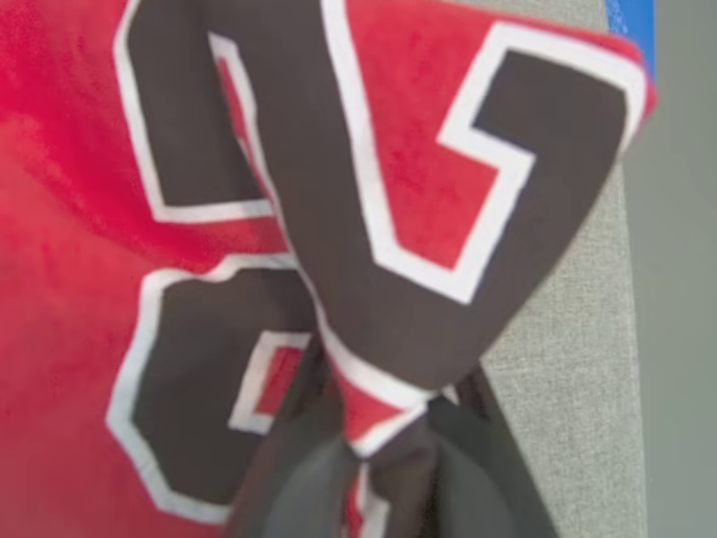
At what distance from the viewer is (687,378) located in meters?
0.891

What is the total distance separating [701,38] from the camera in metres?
0.969

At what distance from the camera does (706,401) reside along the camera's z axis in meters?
0.896

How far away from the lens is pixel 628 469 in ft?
0.842

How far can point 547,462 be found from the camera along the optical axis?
0.243m

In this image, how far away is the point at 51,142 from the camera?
0.142 metres

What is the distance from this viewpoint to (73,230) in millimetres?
138

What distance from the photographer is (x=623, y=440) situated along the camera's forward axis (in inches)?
10.13
